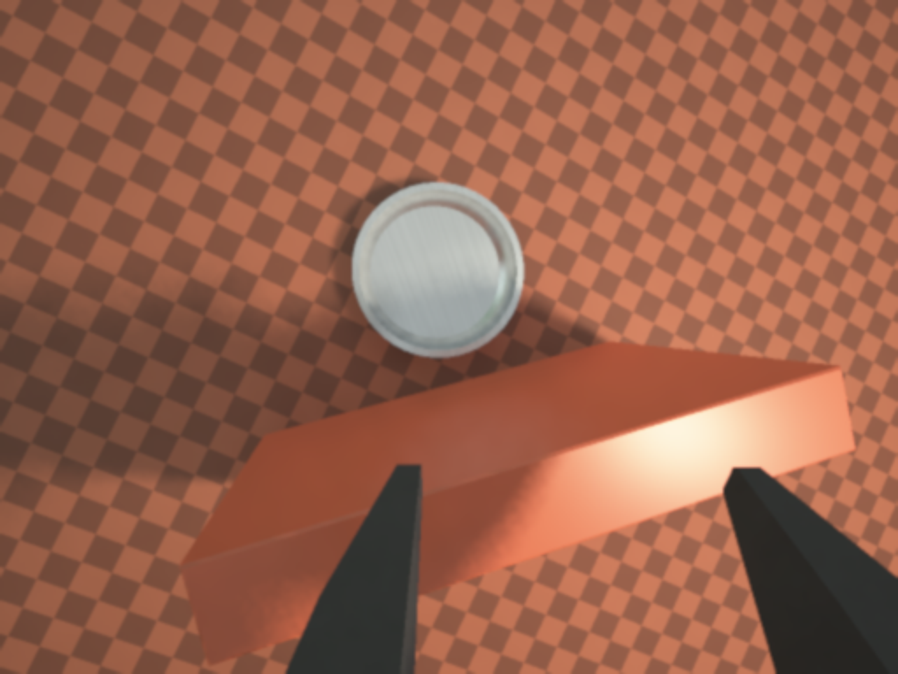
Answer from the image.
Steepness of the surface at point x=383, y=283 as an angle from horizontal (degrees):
0 deg
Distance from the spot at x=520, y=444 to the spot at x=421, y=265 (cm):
13.6cm
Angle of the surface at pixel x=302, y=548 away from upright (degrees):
90 deg
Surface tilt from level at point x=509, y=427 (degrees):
90 deg
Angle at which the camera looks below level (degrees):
79 deg
